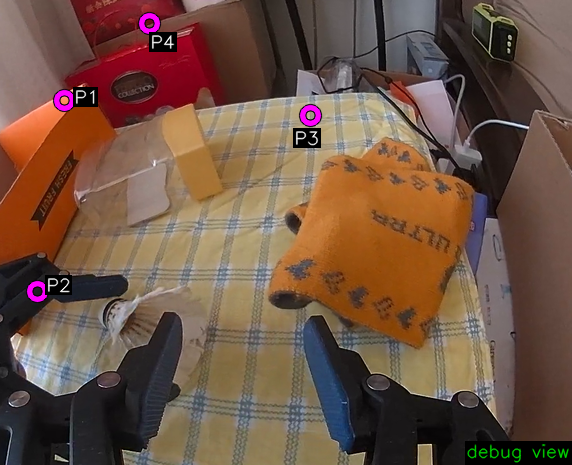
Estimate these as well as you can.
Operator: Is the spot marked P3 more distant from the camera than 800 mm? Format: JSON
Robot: {"result": false}
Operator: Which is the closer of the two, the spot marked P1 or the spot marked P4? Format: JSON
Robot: {"result": "spot marked P1"}
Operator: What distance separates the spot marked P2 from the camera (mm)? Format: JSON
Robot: {"result_mm": 151}
